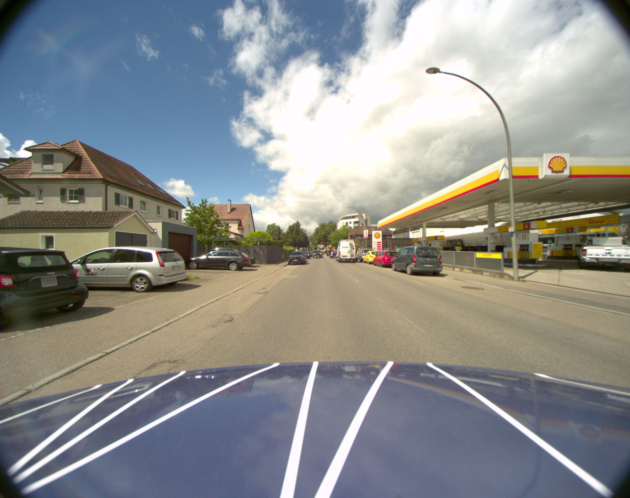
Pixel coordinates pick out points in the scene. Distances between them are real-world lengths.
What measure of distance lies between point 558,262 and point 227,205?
152 feet

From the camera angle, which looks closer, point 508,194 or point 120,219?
point 120,219

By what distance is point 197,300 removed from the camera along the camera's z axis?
7639 mm

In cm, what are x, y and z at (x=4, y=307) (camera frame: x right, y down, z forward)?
(-562, 101, 399)

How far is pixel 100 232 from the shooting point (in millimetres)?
11348

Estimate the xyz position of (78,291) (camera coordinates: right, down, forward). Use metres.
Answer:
(-5.70, 0.97, 5.30)

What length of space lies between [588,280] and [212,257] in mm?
21593

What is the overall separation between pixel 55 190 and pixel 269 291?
23.4 m

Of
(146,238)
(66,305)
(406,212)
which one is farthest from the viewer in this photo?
(406,212)

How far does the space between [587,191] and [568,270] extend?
559 cm

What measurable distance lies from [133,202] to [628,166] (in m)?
35.7

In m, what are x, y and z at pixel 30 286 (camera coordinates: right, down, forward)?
(-5.66, 0.69, 4.38)

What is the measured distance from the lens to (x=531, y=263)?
46.5 ft

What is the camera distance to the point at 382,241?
1642 inches

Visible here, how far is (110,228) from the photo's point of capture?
447 inches

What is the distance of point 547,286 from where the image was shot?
9560 mm

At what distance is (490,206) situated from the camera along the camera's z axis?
689 inches

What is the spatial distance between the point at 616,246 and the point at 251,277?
20.3 metres

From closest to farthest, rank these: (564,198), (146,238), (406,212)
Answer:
(146,238) < (564,198) < (406,212)

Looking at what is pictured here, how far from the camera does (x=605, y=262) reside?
38.6 ft

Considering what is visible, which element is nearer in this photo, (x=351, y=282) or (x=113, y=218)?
(x=351, y=282)

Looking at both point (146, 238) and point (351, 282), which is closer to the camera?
point (351, 282)

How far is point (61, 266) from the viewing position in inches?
201
